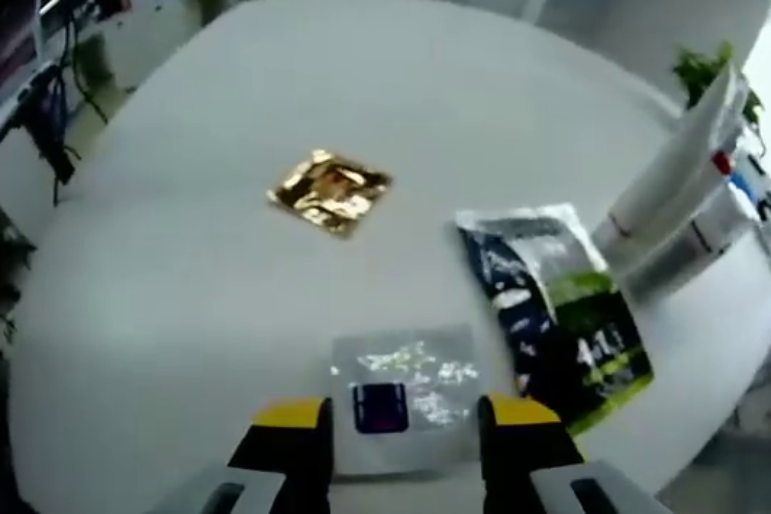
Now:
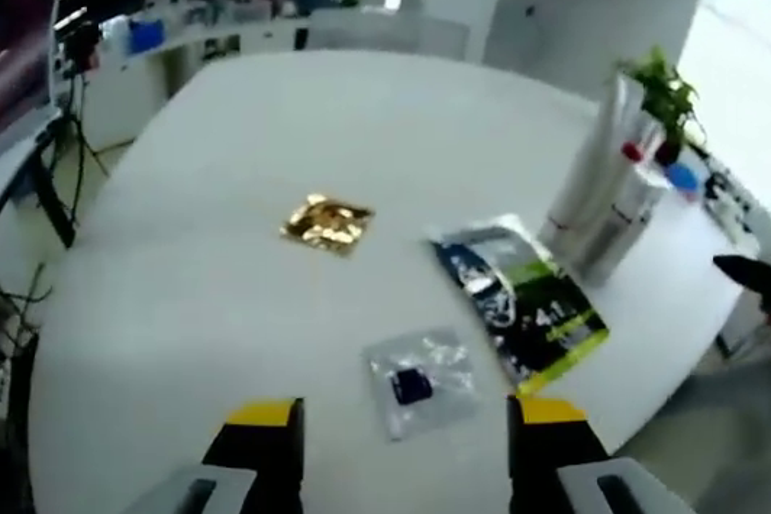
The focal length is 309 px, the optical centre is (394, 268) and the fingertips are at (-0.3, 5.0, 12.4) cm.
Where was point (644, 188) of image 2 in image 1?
[734, 216]
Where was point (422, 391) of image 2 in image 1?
[398, 419]
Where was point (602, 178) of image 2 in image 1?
[683, 186]
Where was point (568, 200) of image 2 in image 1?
[640, 202]
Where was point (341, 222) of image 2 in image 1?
[347, 189]
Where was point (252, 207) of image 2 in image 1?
[252, 169]
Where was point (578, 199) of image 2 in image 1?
[652, 203]
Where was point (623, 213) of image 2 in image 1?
[704, 238]
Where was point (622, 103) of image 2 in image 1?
[727, 105]
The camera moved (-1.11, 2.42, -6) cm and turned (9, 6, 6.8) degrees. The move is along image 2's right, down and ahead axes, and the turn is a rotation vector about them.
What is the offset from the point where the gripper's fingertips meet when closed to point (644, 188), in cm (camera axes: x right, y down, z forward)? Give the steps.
Match in image 1: (734, 216)
Lens distortion: too large to triangulate
Depth by eye ≈ 18.3 cm
Right of the camera ≈ 20.4 cm
Down from the camera ≈ -6.4 cm
Offset = (right, down, depth) − fingertips = (20.4, -6.4, 18.3) − (-0.3, 5.0, 12.4) = (20.7, -11.4, 5.9) cm
Would the fingertips close on that exact spot? no
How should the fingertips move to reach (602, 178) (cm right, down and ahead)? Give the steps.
Match in image 1: (683, 186)
Lens distortion: too large to triangulate
Depth by eye ≈ 21.6 cm
Right of the camera ≈ 18.2 cm
Down from the camera ≈ -7.8 cm
Offset = (right, down, depth) − fingertips = (18.2, -7.8, 21.6) − (-0.3, 5.0, 12.4) = (18.5, -12.8, 9.2) cm
Would the fingertips close on that exact spot? no
